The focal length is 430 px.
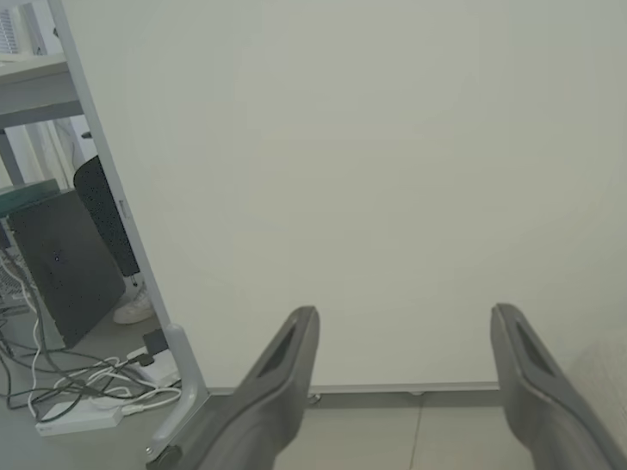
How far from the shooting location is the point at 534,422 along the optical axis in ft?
0.229

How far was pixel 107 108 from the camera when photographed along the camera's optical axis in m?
0.823

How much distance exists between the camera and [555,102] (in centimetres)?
60.2

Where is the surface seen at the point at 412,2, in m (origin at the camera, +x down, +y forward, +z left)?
(-0.333, 0.625, -0.143)

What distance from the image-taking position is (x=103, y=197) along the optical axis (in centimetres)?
161.2

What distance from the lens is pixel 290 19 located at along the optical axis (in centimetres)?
68.4

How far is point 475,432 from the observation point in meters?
0.759

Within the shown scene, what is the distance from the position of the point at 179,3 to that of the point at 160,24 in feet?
0.152

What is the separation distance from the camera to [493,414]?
0.794m

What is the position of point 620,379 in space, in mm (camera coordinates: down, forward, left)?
(139, 354, -298)

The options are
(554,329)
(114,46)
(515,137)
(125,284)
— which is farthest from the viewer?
(125,284)

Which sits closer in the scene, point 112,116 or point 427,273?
point 427,273

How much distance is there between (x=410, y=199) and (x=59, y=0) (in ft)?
2.086

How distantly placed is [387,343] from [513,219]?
340 millimetres

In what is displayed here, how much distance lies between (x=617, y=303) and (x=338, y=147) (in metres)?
0.558

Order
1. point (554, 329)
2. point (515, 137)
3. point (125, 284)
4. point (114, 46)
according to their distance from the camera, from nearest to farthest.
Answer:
1. point (515, 137)
2. point (554, 329)
3. point (114, 46)
4. point (125, 284)

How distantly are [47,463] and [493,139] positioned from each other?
1.118 metres

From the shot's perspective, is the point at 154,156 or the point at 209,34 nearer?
the point at 209,34

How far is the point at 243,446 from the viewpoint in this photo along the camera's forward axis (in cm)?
7.5

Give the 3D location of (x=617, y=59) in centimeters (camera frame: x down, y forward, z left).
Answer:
(-25.7, 56.1, -43.3)

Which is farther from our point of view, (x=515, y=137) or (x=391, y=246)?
(x=391, y=246)

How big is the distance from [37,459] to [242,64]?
94.5 cm

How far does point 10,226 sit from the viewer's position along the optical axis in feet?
4.658
